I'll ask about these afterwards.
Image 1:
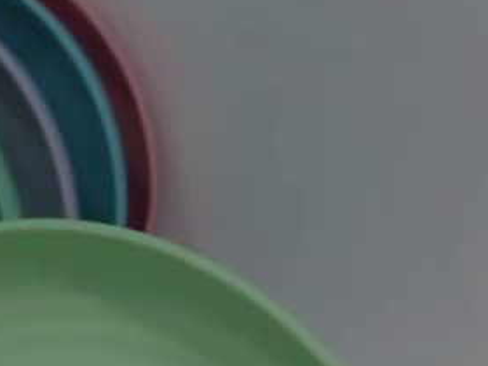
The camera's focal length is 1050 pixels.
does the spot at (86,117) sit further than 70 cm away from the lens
no
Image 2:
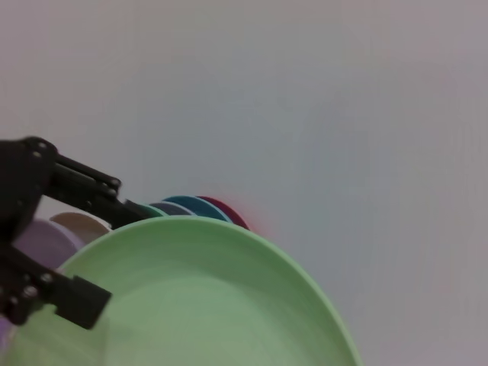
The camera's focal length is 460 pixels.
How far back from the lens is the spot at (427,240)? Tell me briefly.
It's about 38.5 cm away.
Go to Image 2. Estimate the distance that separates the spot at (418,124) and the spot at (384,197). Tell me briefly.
Just about 6.7 cm.
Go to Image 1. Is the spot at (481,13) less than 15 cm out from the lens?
no
